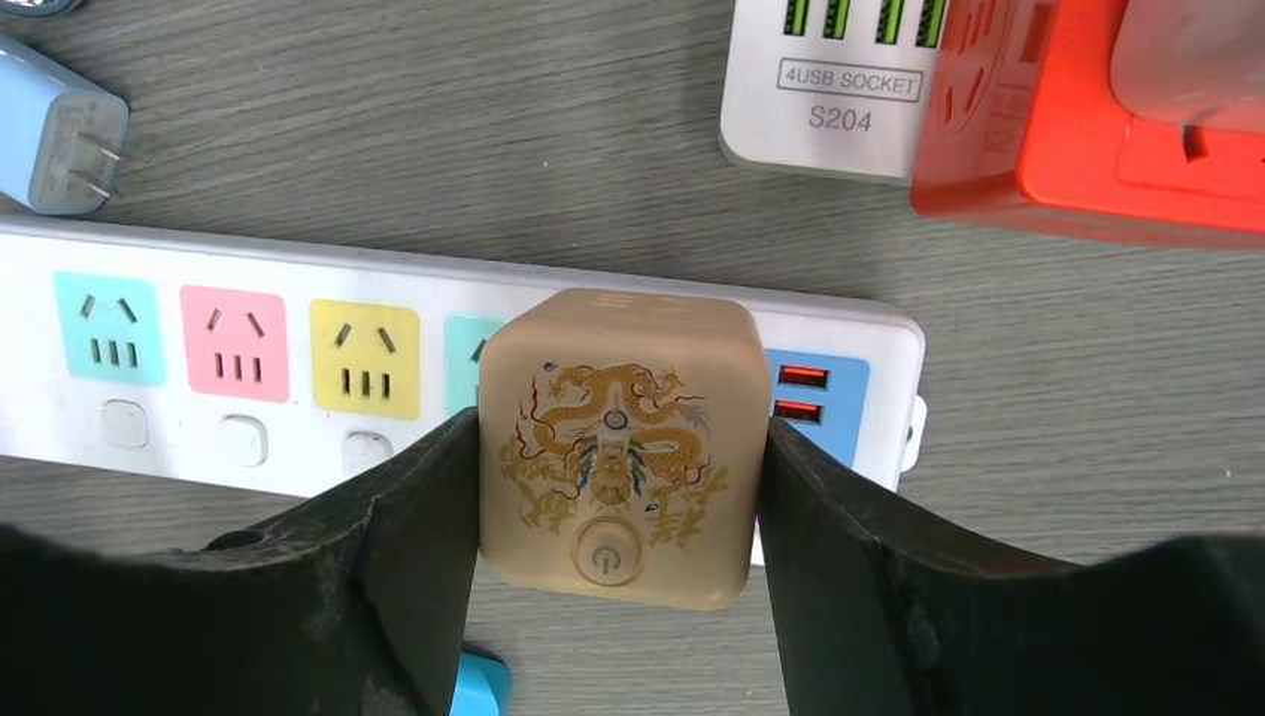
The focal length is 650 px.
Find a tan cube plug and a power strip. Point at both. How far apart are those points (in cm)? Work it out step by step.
Tan cube plug: pixel (625, 388), depth ≈ 12.0 cm
Power strip: pixel (831, 58), depth ≈ 15.4 cm
Offset in the image plane ≈ 9.2 cm
Depth offset = 15.4 - 12.0 = 3.4 cm
Straight-line distance = √(offset in the image plane² + depth offset²) = √(9.2² + 3.4²) = 9.8 cm
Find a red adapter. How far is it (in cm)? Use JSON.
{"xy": [1043, 163], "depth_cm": 9.9}
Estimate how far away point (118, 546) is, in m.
0.256
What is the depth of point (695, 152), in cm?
19.2
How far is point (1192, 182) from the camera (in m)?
0.096
